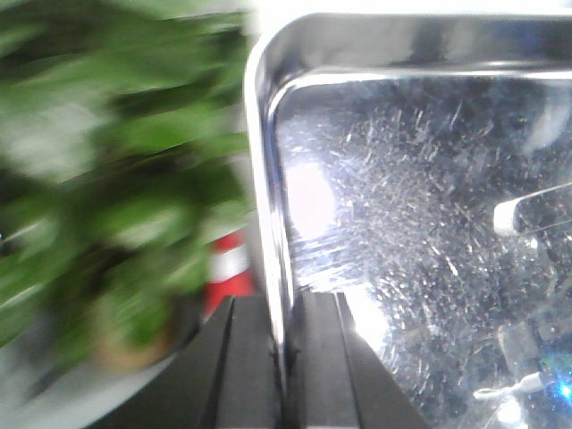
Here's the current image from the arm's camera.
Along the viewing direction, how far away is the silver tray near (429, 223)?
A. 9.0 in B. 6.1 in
B
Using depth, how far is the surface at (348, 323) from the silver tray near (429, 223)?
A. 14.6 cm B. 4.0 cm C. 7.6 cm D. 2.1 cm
C
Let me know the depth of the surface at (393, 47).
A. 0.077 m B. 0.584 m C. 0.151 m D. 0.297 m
C
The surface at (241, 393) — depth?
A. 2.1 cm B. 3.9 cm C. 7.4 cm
C
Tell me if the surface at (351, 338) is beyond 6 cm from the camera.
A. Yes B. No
A
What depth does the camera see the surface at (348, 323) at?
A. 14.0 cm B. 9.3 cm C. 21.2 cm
B
